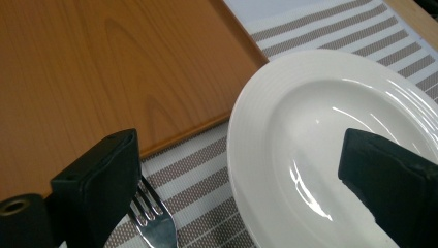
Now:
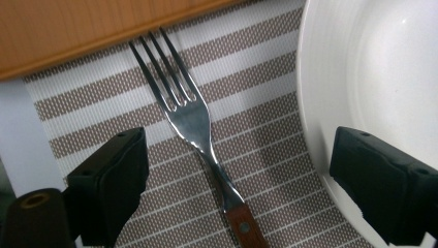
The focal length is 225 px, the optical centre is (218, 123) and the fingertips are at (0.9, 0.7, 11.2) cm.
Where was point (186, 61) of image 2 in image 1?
[152, 183]
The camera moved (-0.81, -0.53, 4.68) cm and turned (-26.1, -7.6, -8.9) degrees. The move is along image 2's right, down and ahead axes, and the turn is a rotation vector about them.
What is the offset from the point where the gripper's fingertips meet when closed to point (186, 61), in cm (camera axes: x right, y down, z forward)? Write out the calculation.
Match in image 1: (152, 183)
Lens distortion: small
Corrected for the turn = (152, 183) rotated by (26.1, 7.6, 8.9) degrees = (184, 70)
Disparity in y = 70 - 61 = 9 px, too small to triangulate
Depth: about 13.2 cm
Right of the camera = (x - centre x) * depth / focal length = (186 - 218) * 13.2 / 225 = -1.9 cm
Down from the camera = (y - centre y) * depth / focal length = (61 - 123) * 13.2 / 225 = -3.6 cm
Offset = (right, down, depth) - fingertips = (-1.9, -3.6, 13.2) - (0.9, 0.7, 11.2) = (-2.8, -4.3, 2.0) cm
Between the fingers? no
